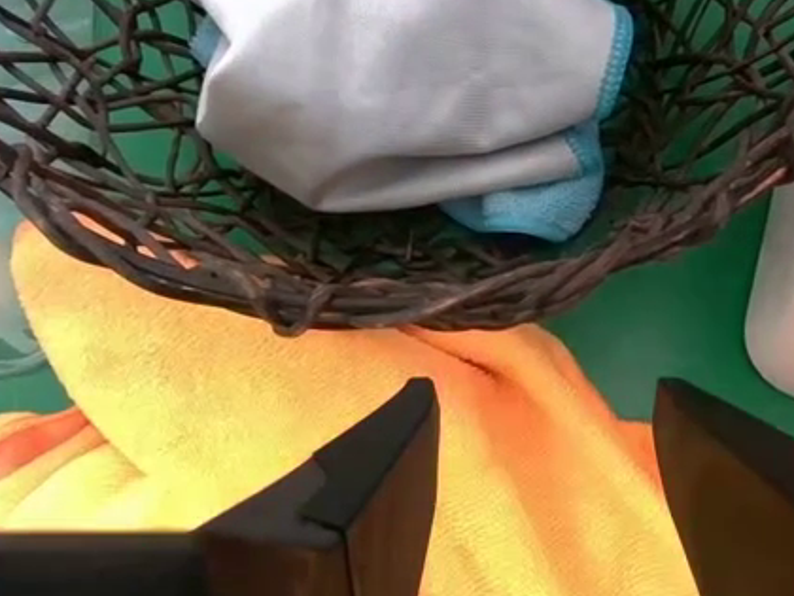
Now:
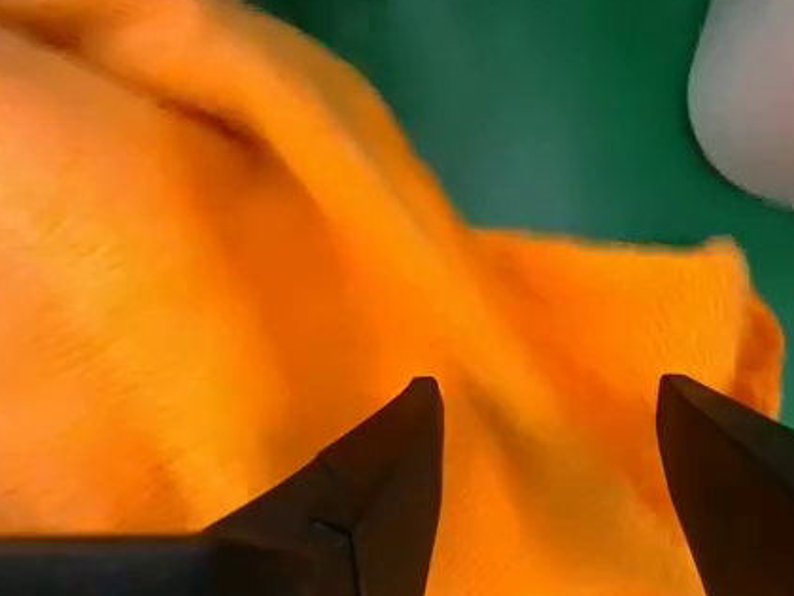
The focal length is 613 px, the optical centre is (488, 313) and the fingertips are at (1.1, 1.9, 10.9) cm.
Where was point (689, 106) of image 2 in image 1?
[745, 340]
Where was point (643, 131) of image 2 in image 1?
[718, 354]
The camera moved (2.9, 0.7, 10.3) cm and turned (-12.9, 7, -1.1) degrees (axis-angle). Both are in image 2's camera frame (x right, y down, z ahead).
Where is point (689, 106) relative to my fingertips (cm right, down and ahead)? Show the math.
Match in image 1: (745, 340)
Lens distortion: small
Without the rotation = (745, 340) rotated by (12.9, -7, 1.1) degrees = (664, 207)
Parallax in y = 207 − 106 = 101 px
Pixels from centre = 207 − 313 = -106 px
Depth = (focal length × move down − pixels from centre × move ahead) / parallax = (613 × 0.7 − (-106) × 10.3) / 101 = (429.1 − (-1091.8)) / 101 = 1520.9 / 101 = 15.1 cm
Right of the camera = (x − centre x) × depth / focal length = (689 − 488) × 15.1 / 613 = 5.0 cm
Down from the camera = (y − centre y) × depth / focal length = (106 − 313) × 15.1 / 613 = -5.1 cm
From the fingertips = (right, down, depth) − fingertips = (5.0, -5.1, 15.1) − (1.1, 1.9, 10.9) = (3.9, -7.0, 4.2) cm
Between the fingers? no
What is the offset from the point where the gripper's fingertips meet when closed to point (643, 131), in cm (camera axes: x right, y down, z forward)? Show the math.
Match in image 1: (718, 354)
Lens distortion: small
Without the rotation = (718, 354) rotated by (12.9, -7, 1.1) degrees = (638, 220)
Parallax in y = 220 − 131 = 89 px
Pixels from centre = 220 − 313 = -93 px
Depth = (focal length × move down − pixels from centre × move ahead) / parallax = (613 × 0.7 − (-93) × 10.3) / 89 = (429.1 − (-957.9)) / 89 = 1387 / 89 = 15.6 cm
Right of the camera = (x − centre x) × depth / focal length = (643 − 488) × 15.6 / 613 = 3.9 cm
Down from the camera = (y − centre y) × depth / focal length = (131 − 313) × 15.6 / 613 = -4.6 cm
From the fingertips = (right, down, depth) − fingertips = (3.9, -4.6, 15.6) − (1.1, 1.9, 10.9) = (2.8, -6.5, 4.7) cm
Between the fingers? no
